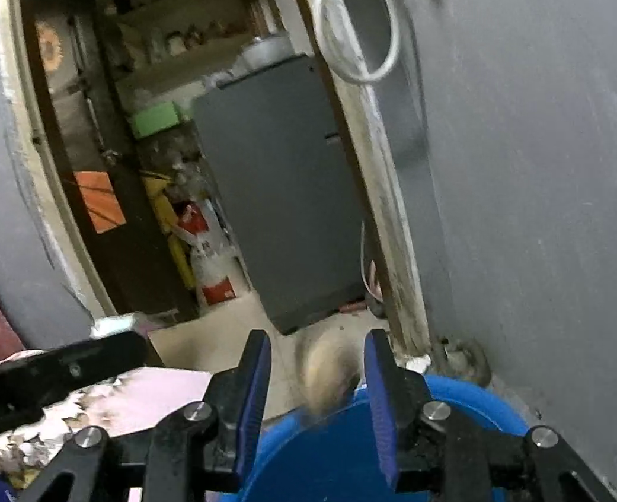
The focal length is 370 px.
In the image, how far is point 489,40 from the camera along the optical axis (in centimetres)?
43.1

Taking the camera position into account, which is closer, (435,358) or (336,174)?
(435,358)

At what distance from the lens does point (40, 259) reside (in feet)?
2.14

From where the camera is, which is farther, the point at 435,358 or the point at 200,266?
the point at 200,266

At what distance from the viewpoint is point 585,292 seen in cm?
42.4

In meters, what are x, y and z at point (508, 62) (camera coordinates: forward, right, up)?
(0.417, 0.287, 0.273)

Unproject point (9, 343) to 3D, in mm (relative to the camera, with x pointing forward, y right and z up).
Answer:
(575, -653, -200)

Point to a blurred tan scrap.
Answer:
(322, 379)

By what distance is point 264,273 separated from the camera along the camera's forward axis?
1.17 m

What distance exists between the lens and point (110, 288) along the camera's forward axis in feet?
2.59

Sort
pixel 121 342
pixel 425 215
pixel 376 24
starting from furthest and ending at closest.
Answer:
1. pixel 425 215
2. pixel 376 24
3. pixel 121 342

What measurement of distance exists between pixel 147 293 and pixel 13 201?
3.229 feet

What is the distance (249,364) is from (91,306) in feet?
2.56

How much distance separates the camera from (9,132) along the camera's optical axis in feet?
1.85

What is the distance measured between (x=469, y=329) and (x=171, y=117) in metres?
1.62

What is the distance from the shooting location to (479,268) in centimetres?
71.5

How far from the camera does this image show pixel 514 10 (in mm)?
354

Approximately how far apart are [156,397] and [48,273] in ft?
1.77
